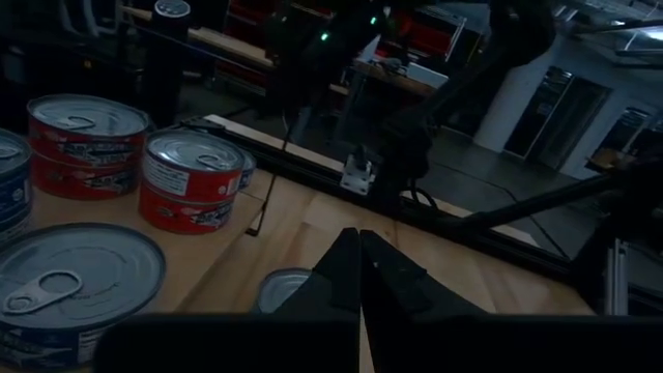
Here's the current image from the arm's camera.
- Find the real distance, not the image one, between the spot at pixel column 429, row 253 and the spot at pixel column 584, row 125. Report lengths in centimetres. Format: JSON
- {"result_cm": 547.5}
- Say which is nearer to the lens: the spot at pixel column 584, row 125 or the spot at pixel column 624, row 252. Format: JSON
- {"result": "spot at pixel column 624, row 252"}
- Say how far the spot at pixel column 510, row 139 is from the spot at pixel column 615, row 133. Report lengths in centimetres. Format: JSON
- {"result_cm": 135.6}
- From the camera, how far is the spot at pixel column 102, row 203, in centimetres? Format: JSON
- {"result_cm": 29.0}
